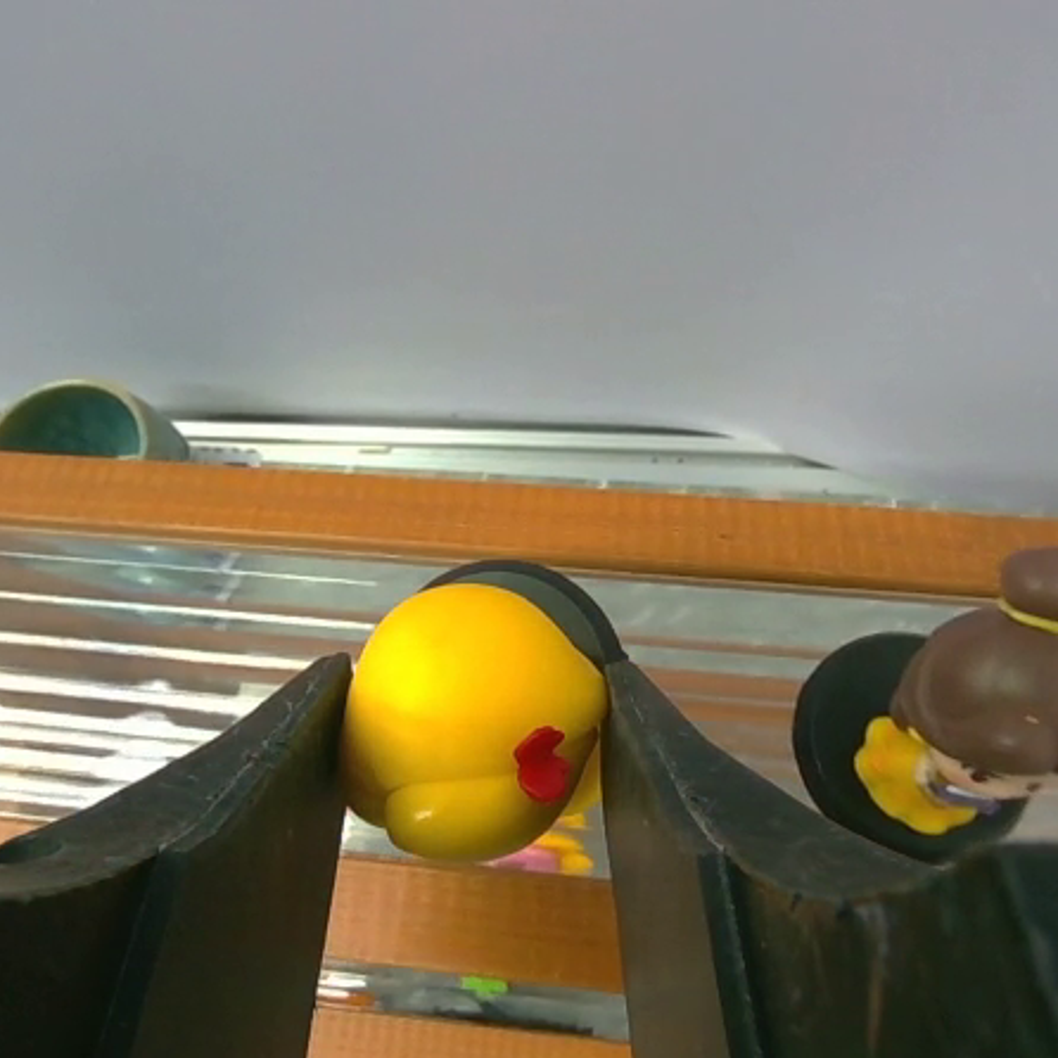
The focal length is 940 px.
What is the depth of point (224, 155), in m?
0.371
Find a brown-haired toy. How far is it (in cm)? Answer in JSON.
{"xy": [928, 736], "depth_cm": 14.8}
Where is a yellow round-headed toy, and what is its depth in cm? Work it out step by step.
Position in the image: (475, 705)
Edge pixels: (352, 689), (598, 730)
Apparent size = √((598 - 352)² + (730 - 689)²) = 249 px
Real size ≈ 3.5 cm
Depth = focal length × real size / apparent size = 940 × 3.5 / 249 = 13.2 cm
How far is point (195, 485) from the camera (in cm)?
22.0
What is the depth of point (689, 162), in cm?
35.5
